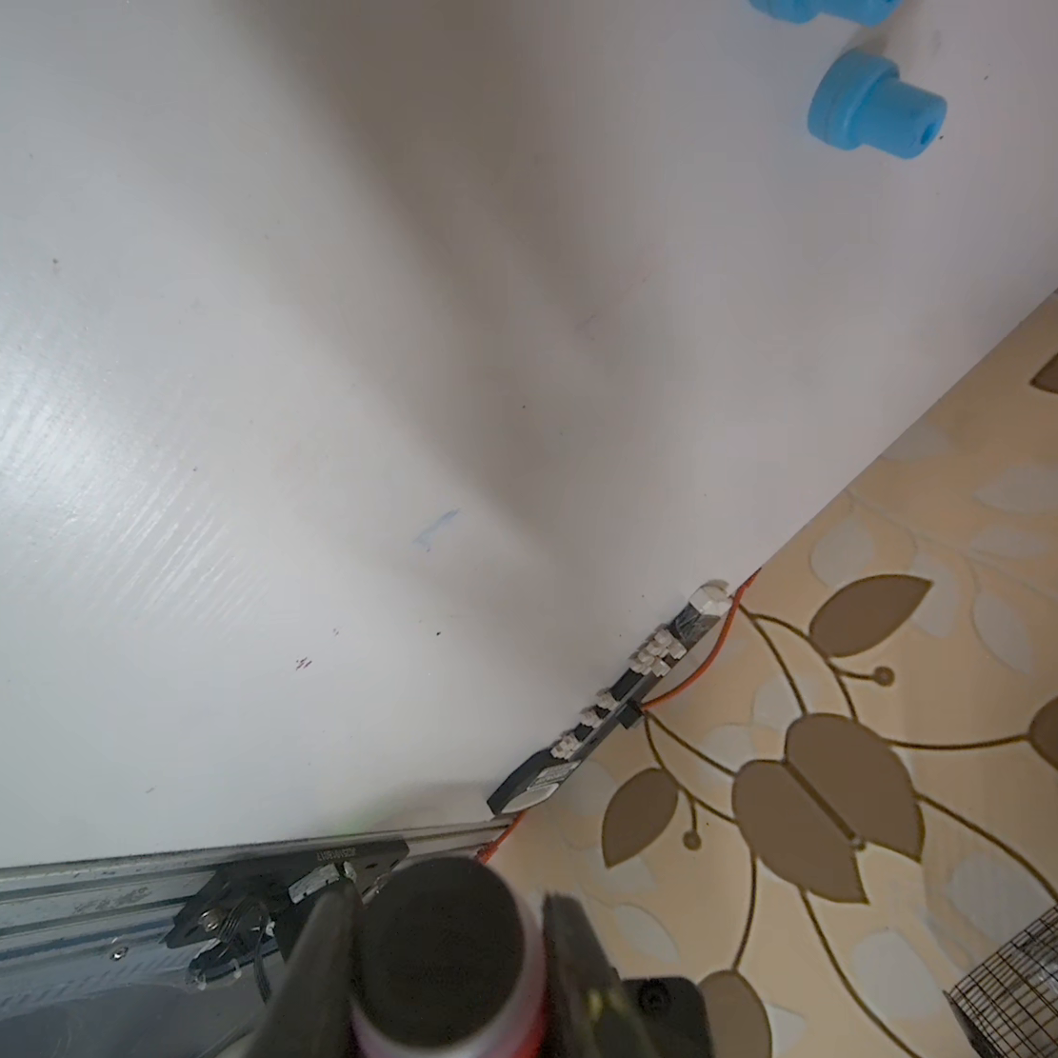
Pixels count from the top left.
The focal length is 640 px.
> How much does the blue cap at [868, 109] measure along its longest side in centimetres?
About 4.2cm
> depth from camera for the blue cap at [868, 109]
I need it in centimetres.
About 21.9cm
